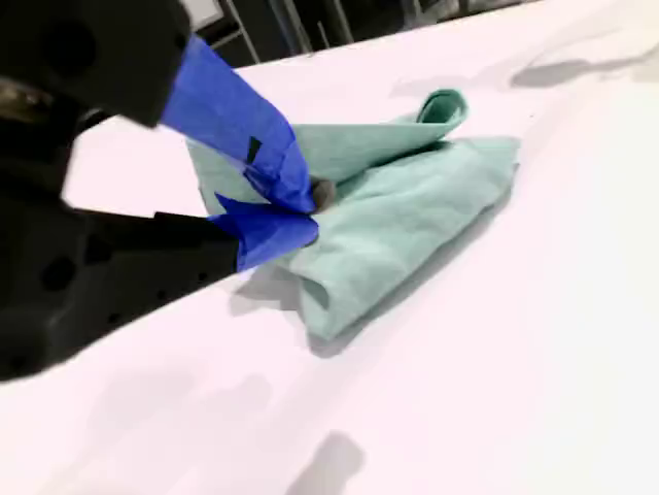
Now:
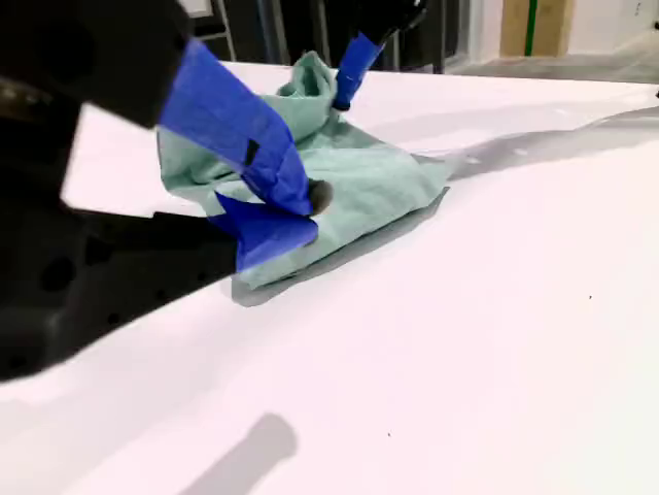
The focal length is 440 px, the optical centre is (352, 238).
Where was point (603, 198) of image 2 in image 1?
out of view
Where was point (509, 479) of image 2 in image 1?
out of view
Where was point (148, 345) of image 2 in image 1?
[236, 422]
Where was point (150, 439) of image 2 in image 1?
out of view
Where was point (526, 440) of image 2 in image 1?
out of view
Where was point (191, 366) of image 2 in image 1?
[281, 443]
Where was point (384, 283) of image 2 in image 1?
[469, 303]
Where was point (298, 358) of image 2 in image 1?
[392, 419]
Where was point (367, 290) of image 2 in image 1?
[451, 316]
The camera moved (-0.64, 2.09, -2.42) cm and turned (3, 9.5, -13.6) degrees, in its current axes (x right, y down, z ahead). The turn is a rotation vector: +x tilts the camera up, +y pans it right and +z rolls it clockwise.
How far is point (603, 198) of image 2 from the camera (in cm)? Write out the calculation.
In image 1: out of view, so can't triangulate
Estimated depth ≈ 24.6 cm
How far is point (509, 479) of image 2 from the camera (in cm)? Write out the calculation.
In image 1: out of view, so can't triangulate
Estimated depth ≈ 11.8 cm
